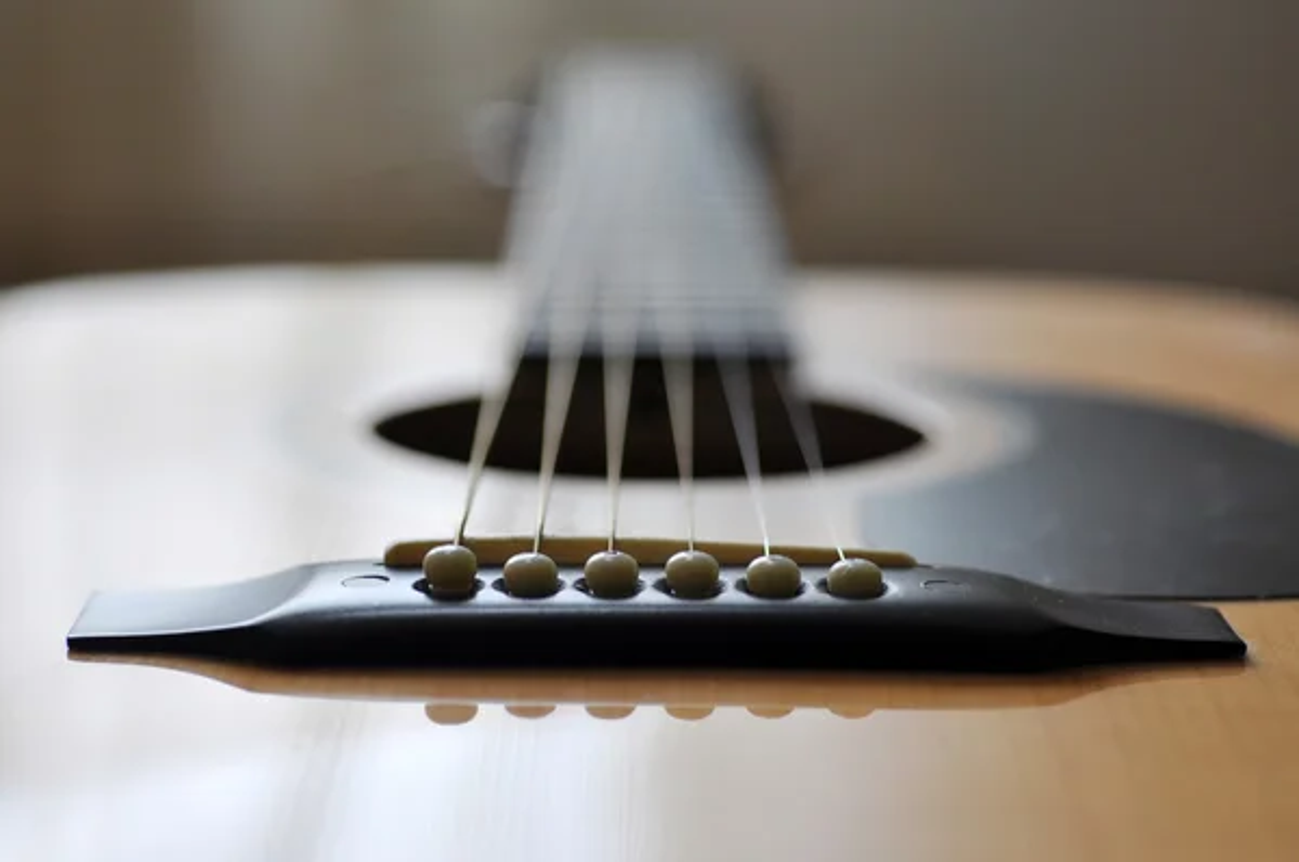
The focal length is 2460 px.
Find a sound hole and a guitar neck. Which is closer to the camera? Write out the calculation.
Sound hole: at (648, 427), depth ≈ 45.3 cm
Guitar neck: at (646, 213), depth ≈ 55.9 cm
Compare the depths: 45.3 < 55.9
Closer to the camera: sound hole
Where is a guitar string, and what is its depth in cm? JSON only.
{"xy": [568, 332], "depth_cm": 46.8}
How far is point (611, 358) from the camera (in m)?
0.46
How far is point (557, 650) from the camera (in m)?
0.33
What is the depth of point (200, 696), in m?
0.32
